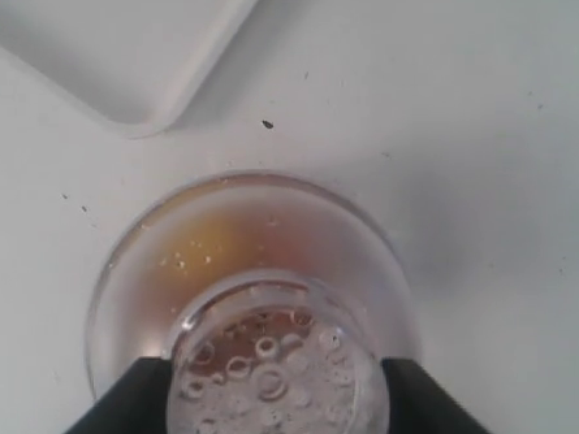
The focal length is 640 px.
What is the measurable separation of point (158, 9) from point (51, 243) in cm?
12.8

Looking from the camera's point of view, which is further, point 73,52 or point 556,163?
point 556,163

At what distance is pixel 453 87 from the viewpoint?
34.8 cm

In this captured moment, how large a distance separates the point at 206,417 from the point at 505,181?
0.292 m

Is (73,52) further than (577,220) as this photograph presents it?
No

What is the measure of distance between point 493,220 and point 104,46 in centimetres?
22.3

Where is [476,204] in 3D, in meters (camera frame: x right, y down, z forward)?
(0.101, -0.007, 0.352)

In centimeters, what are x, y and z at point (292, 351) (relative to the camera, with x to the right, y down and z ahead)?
(0.0, 2.1, 10.0)

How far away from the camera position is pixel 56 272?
12.34 inches

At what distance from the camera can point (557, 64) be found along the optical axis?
1.176 feet

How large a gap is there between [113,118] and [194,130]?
0.040 metres

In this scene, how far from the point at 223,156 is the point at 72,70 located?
85 millimetres

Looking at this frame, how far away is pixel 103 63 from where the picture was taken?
31.6cm

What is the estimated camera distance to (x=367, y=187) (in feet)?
1.118

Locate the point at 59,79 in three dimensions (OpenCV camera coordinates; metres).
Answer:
(-0.112, -0.067, 0.309)

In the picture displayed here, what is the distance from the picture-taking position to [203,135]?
1.068 feet

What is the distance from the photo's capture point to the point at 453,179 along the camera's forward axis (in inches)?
13.75

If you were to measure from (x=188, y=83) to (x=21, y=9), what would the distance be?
8.6 cm

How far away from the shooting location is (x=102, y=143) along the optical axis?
316mm

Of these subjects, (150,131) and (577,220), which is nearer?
(150,131)

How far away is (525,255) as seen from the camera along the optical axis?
0.358 metres
